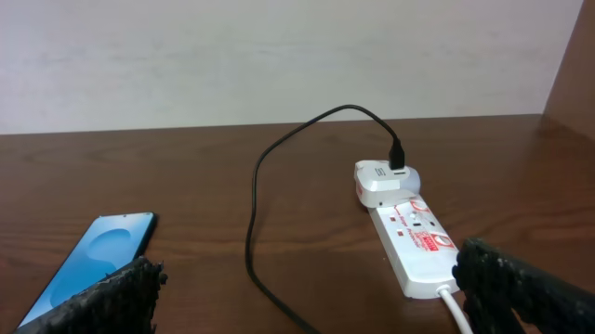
What's the fingertip-to-target distance if the target is the phone at (98, 255)?
[1] 30.6 cm
[2] 21.1 cm
[3] 44.4 cm
[4] 64.4 cm
Answer:
[1]
How far ahead of your fingertips is the socket at (419, 246), counting only the way the gripper faces?
[1] 16.2 cm
[2] 29.8 cm
Answer:
[1]
I need to line up with the socket at (419, 246). How far sideways?
[1] left by 12.0 cm
[2] right by 12.0 cm
Answer:
[2]
Compute the distance along the gripper's forward axis from the finger tips to the adapter at (383, 182).
[1] 14.2 cm
[2] 23.1 cm
Answer:
[2]
How much do the fingers need to go left or right to get in line with the adapter at (383, 182)?
[1] right by 9.9 cm
[2] left by 9.9 cm
Answer:
[1]
